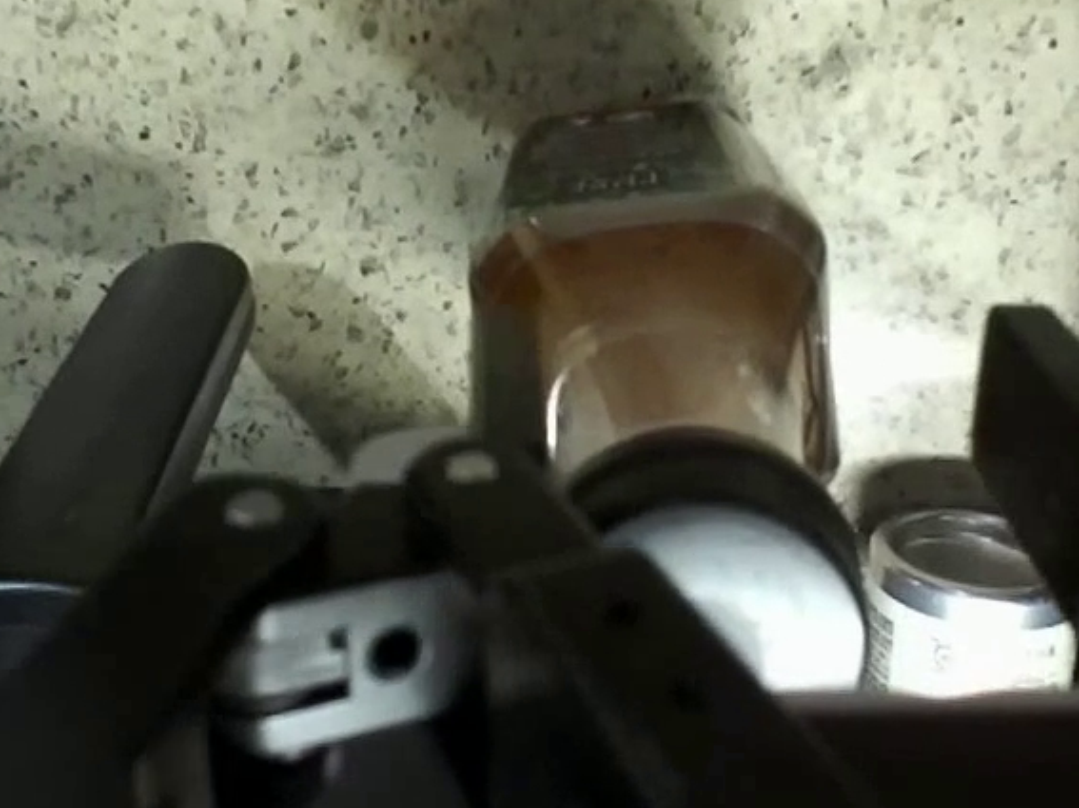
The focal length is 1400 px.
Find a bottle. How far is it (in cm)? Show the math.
Pixel: (651, 251)
Edge pixels: (473, 296), (825, 289)
Span in the image = √((825 − 473)² + (296 − 289)²) = 352 px
True span ≈ 6.0 cm
Distance = focal length × true span / span in the image = 1400 × 6.0 / 352 = 23.9 cm
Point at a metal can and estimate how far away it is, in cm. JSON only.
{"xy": [973, 632], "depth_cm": 34.0}
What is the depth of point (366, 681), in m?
0.12
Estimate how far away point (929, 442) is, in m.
0.38
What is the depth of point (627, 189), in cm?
25.4
